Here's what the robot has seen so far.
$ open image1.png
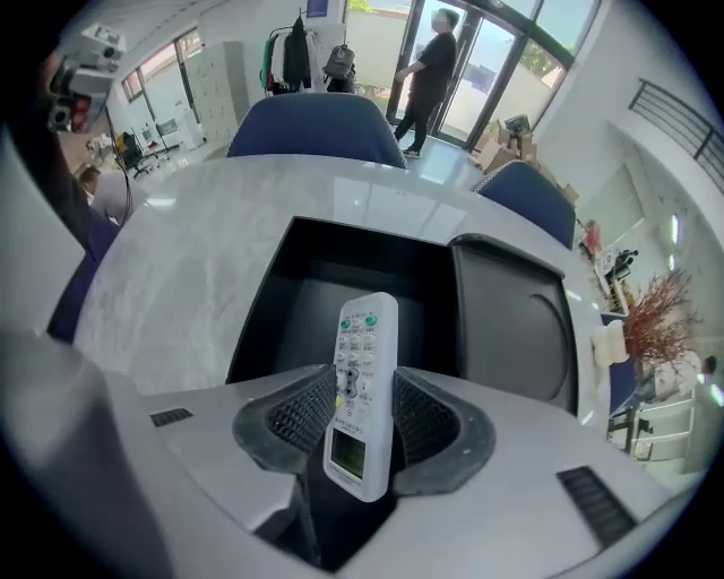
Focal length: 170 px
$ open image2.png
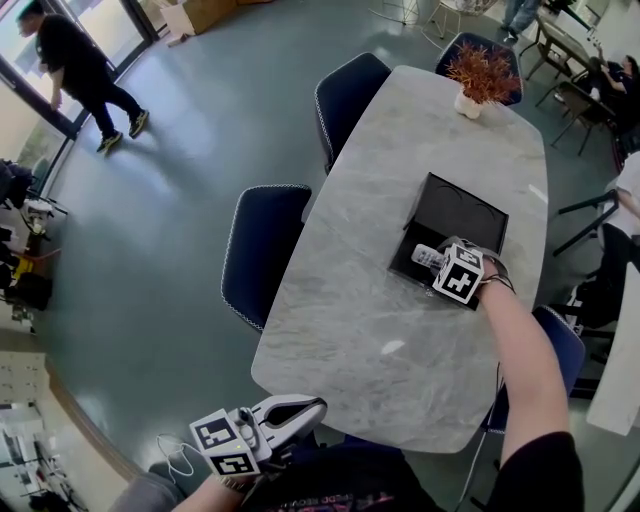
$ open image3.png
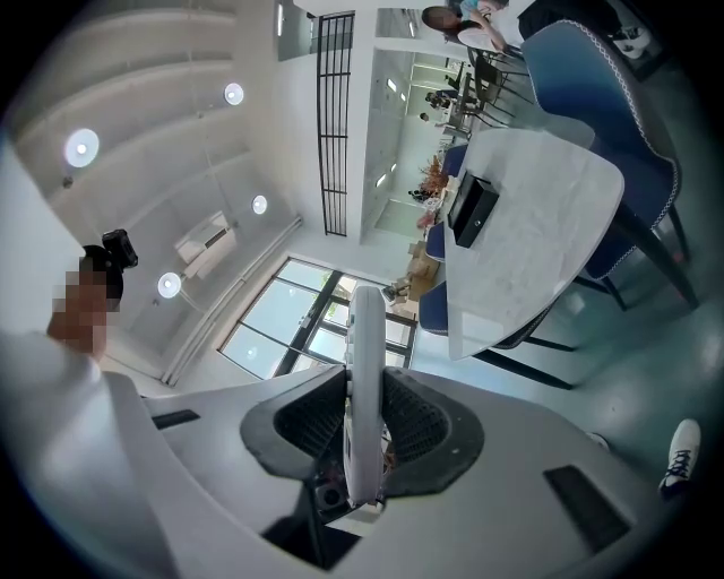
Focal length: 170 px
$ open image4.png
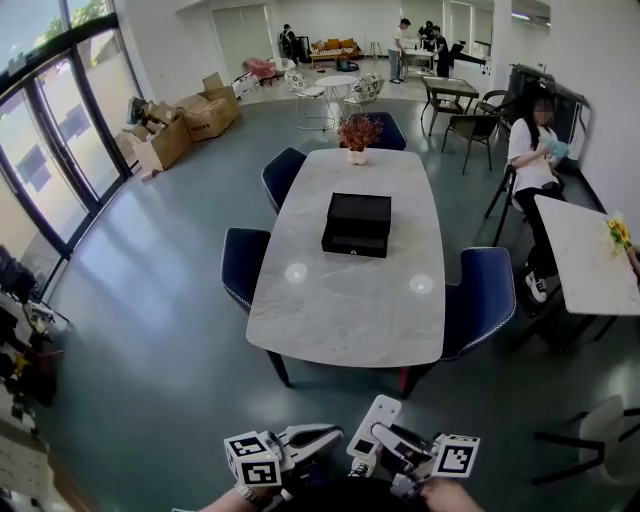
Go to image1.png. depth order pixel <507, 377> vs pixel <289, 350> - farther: pixel <289, 350>
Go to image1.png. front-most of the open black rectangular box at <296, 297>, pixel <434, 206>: the open black rectangular box at <296, 297>
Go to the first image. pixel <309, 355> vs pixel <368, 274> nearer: pixel <309, 355>
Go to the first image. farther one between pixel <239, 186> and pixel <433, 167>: pixel <433, 167>
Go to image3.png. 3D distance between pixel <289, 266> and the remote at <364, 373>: 5624 millimetres
